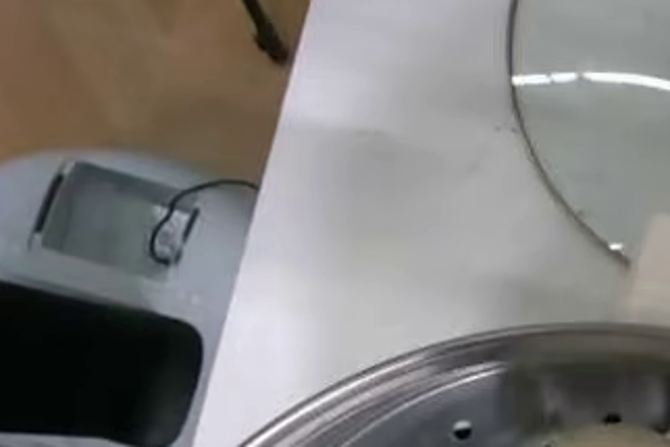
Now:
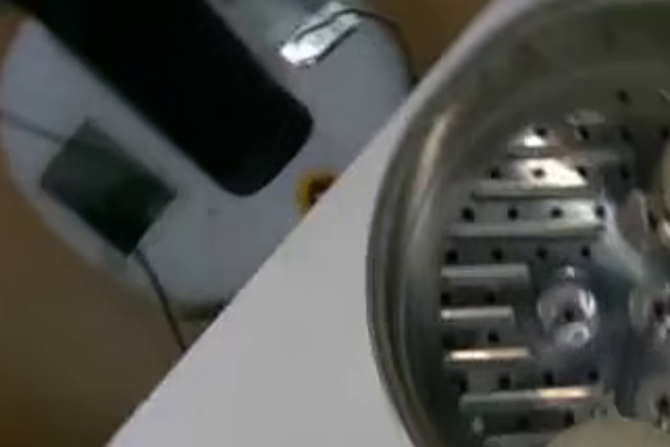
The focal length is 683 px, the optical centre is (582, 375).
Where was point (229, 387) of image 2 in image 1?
out of view
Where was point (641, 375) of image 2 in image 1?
out of view
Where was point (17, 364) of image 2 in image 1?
out of view
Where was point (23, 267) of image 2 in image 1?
out of view
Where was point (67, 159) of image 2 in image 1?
out of view
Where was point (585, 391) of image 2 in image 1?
out of view
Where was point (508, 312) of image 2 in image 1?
out of view
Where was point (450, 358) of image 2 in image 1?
out of view
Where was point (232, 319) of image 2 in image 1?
out of view
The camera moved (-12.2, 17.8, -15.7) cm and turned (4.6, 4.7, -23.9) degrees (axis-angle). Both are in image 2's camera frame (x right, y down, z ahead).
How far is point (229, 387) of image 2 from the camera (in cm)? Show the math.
Match in image 1: out of view, so can't triangulate
Estimated depth ~ 49.0 cm
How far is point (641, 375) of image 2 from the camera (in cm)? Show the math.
Match in image 1: out of view, so can't triangulate
Estimated depth ~ 37.8 cm
